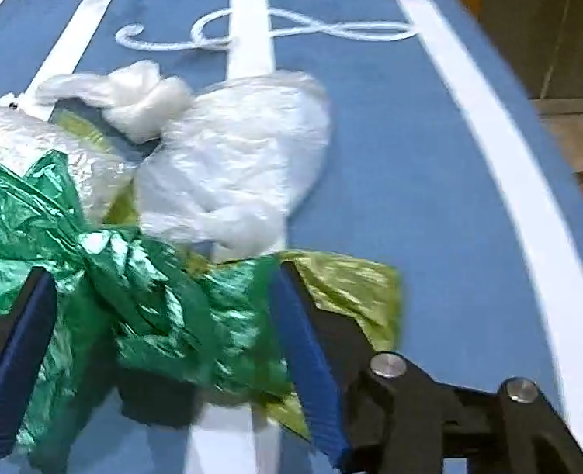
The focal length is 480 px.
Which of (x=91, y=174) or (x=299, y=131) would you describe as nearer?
(x=91, y=174)

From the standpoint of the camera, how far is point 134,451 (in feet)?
0.452

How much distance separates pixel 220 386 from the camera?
14.7 centimetres

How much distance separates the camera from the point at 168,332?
0.133m

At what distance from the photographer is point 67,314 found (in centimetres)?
12.3

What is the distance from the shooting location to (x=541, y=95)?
1.378 m

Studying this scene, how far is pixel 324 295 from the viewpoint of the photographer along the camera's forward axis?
0.561 ft

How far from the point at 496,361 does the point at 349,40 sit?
0.221 m

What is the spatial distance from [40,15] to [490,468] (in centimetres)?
42.6

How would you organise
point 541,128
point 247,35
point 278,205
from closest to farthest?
point 278,205, point 541,128, point 247,35

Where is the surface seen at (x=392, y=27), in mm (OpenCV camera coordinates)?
(76, -140, 308)

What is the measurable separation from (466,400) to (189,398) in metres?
0.097

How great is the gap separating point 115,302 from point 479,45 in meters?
0.285

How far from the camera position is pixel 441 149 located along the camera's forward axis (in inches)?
9.04

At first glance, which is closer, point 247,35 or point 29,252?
point 29,252

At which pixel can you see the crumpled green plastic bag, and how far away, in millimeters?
(88, 262), 125 millimeters

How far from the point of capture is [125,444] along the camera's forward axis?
13.9 centimetres

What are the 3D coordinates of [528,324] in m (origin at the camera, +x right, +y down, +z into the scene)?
(0.094, 0.037, 0.169)

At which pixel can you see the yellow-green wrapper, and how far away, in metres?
(345,285), 0.172 metres
